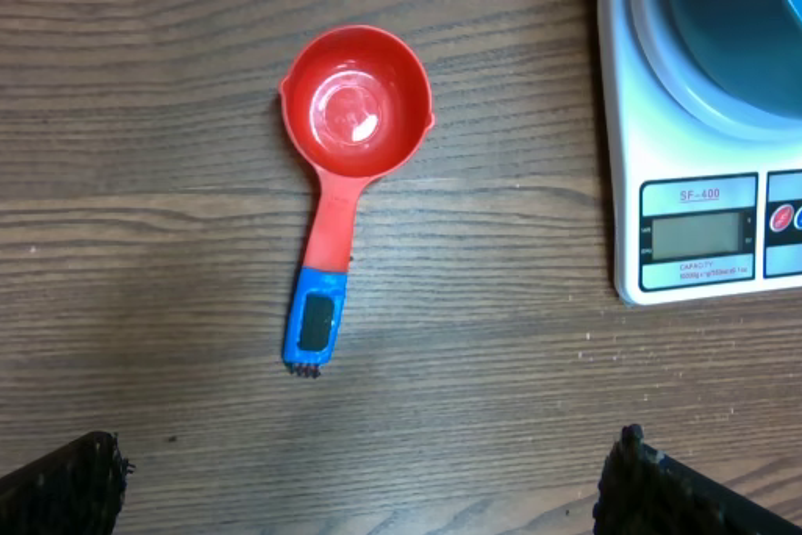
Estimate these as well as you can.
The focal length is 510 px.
finger alignment to the scoop at x=354, y=88: 0.008 meters to the left, 0.049 meters up
jaw alignment to the white scale at x=741, y=180: 0.190 meters to the right, 0.006 meters up
